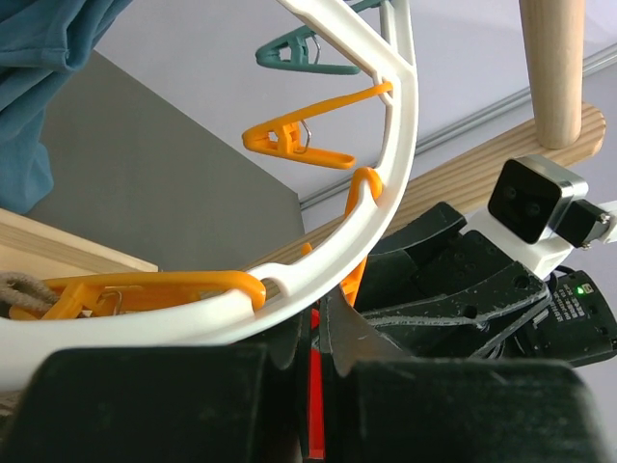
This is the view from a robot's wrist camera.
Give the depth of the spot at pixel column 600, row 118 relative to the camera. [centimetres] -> 30.3 cm
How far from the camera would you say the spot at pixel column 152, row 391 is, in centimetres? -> 3.2 cm
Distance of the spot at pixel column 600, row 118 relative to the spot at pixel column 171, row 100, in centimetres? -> 75.9 cm
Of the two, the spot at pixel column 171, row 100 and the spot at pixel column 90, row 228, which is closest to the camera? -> the spot at pixel column 90, row 228
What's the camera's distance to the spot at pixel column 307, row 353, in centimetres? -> 7.4 cm
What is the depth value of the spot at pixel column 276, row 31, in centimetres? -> 70.9 cm
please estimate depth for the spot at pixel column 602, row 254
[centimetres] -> 78.4 cm
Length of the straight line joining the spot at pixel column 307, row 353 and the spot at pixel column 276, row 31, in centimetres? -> 75.7 cm
